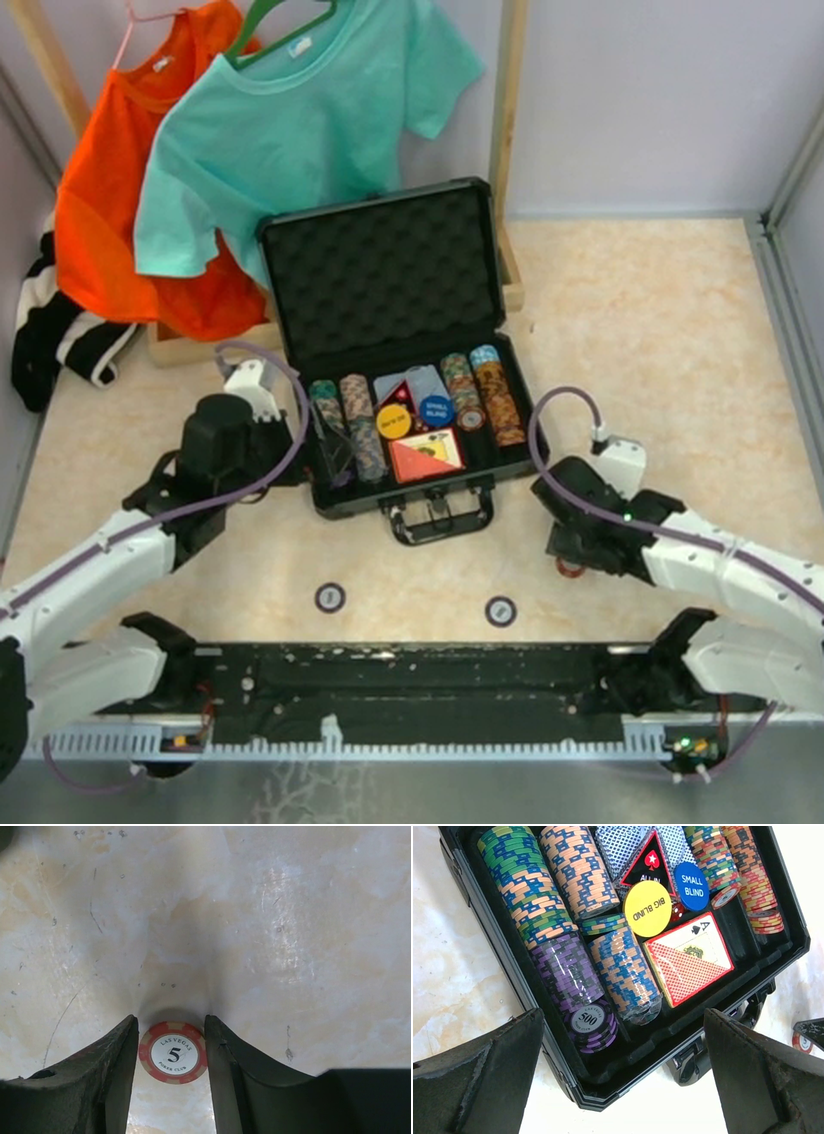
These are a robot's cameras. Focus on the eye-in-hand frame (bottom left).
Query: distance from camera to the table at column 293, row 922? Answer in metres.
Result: 0.136 metres
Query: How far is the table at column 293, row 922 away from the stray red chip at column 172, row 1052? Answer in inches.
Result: 3.6 inches
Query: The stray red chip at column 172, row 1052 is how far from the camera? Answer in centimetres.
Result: 15.2 centimetres
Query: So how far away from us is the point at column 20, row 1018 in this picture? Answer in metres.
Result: 0.152 metres
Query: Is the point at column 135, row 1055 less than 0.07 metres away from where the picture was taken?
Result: no
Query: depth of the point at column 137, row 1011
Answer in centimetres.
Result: 15.1 centimetres
